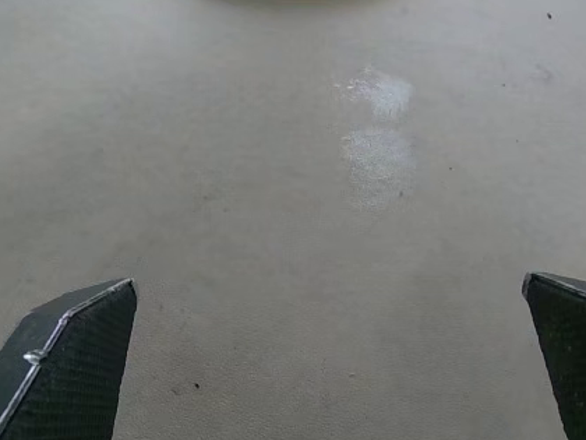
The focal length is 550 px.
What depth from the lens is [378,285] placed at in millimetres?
135

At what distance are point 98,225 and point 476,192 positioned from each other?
0.105 meters

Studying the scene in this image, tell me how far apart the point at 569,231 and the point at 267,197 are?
3.25 inches

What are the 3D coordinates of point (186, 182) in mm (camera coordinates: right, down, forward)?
(-30, -11, 155)

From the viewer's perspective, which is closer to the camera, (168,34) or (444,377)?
(444,377)

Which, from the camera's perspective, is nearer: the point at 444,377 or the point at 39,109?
the point at 444,377

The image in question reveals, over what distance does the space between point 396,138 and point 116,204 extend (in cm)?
8.6

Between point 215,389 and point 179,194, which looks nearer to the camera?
point 215,389

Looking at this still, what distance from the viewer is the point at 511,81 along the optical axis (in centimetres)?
19.3

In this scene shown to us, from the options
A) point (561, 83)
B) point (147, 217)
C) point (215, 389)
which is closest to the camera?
point (215, 389)

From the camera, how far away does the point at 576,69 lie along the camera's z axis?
7.87 inches

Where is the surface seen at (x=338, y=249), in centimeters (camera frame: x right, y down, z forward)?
(1.2, 0.8, 14.2)

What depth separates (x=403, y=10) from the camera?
8.62 inches

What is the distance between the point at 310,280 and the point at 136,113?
3.20 inches

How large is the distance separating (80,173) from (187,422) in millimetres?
81

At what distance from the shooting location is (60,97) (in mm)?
177

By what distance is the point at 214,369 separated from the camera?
0.390 feet

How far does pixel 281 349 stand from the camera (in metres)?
0.123

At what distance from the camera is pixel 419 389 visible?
0.118m

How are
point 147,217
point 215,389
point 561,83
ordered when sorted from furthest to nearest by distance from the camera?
1. point 561,83
2. point 147,217
3. point 215,389

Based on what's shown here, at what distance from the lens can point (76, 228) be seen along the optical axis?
0.466 ft

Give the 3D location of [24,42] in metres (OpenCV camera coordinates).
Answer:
(-0.097, -0.064, 0.196)
